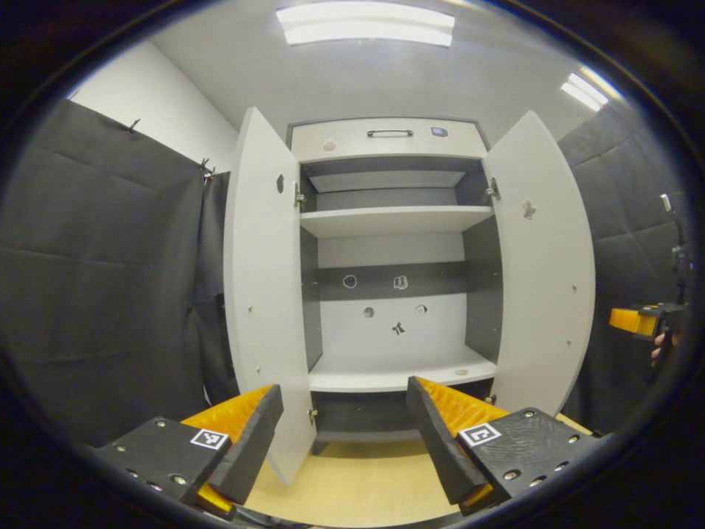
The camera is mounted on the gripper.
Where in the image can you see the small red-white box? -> not in the image
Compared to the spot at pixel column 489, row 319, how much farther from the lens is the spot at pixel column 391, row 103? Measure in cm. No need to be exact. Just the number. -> 107
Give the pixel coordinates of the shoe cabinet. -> column 390, row 139
